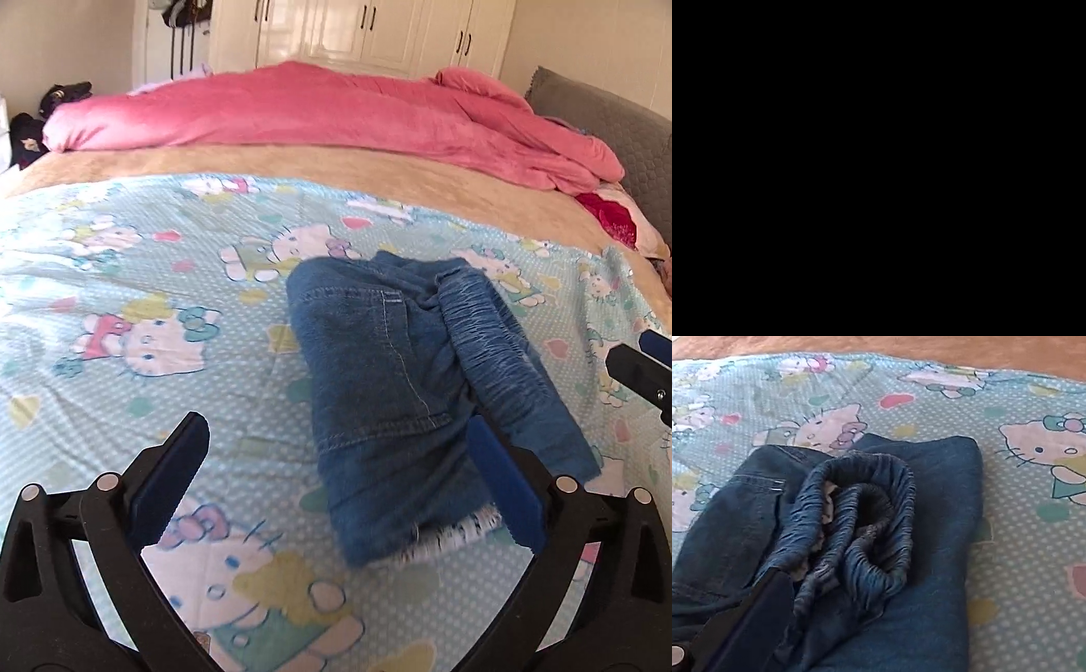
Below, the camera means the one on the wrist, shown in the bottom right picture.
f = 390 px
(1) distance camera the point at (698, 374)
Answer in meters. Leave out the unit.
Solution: 0.610
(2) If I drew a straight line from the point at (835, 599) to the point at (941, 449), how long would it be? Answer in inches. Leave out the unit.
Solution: 5.8
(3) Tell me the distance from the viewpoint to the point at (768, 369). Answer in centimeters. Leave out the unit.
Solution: 53.7
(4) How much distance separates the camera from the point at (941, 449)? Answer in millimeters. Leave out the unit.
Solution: 281
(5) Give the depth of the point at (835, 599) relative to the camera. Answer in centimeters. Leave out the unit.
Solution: 17.9
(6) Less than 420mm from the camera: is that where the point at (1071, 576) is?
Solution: Yep
